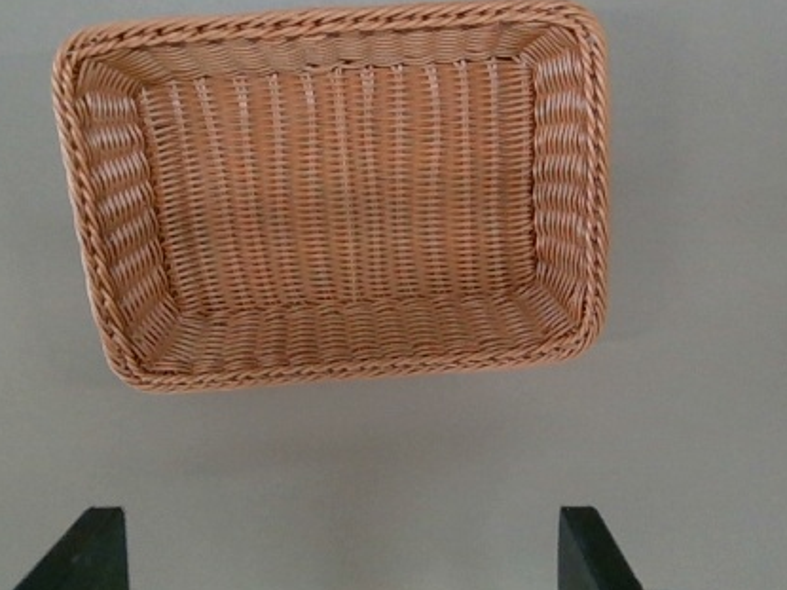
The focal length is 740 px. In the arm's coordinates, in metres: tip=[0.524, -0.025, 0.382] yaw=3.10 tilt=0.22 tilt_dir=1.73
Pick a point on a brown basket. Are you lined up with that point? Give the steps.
Brown basket: pixel (319, 194)
Spot straight below the gripper: (351, 175)
Gap right in the picture ≈ -0.023 m
Gap up in the picture ≈ -0.013 m
Picture right, in the arm's axes = (cos(yaw), sin(yaw)) = (cos(3.10), sin(3.10)) = (-0.999, 0.042)
Picture up, in the arm's axes = (-sin(yaw), cos(yaw)) = (-0.042, -0.999)
Move = gap right × picture right + gap up × picture up = -0.023 × (-0.999, 0.042) + (-0.013) × (-0.042, -0.999) = (0.024, 0.012) m
New position = tip + move = (0.524, -0.025) + (0.024, 0.012) = (0.548, -0.013) m
Distance to move = √(0.024² + 0.012²) = 0.027 m
Lined up (within 0.02 m)? 0.027 ≥ 0.02, so no
